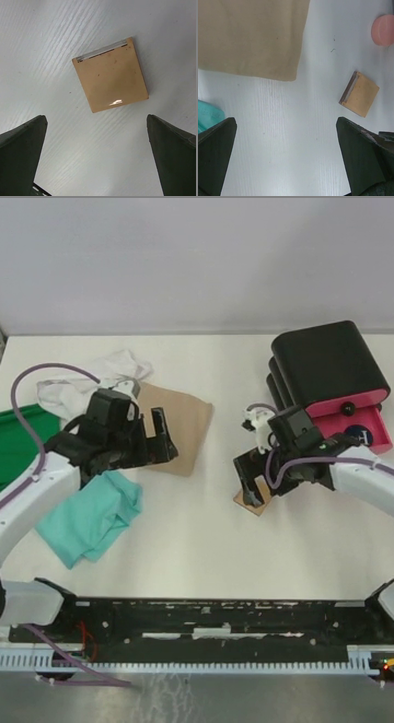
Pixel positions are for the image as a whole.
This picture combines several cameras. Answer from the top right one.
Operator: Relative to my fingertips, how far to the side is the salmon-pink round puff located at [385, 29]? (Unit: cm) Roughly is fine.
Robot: That's 18 cm right.
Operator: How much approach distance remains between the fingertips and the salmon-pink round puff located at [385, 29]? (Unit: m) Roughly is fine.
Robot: About 0.22 m.
